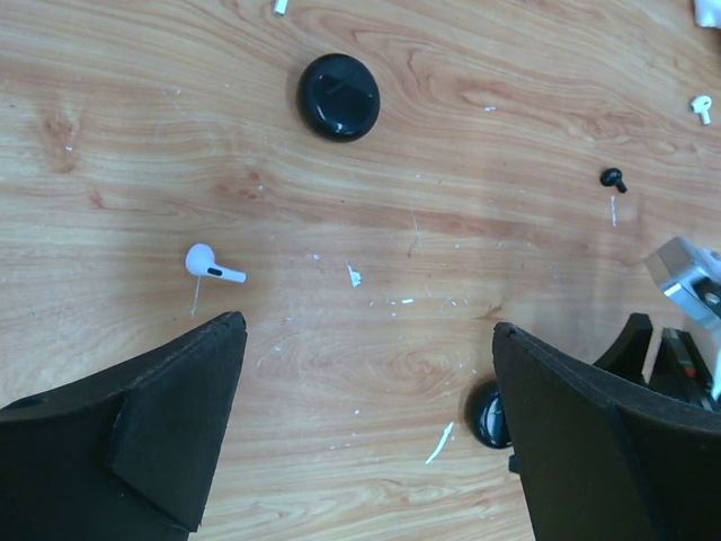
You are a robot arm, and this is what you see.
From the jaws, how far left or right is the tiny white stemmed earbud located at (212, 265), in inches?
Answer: 3.2 in to the left.
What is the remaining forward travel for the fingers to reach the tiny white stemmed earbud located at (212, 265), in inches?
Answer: 2.6 in in the pointing direction.
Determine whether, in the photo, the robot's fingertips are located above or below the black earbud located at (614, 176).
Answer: In the photo, the robot's fingertips are below the black earbud located at (614, 176).
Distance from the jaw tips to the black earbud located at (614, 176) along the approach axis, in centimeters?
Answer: About 22.2 cm.
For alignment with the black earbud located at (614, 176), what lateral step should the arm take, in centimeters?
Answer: Roughly 20.4 cm to the right.
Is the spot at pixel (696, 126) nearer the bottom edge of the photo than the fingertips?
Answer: No.
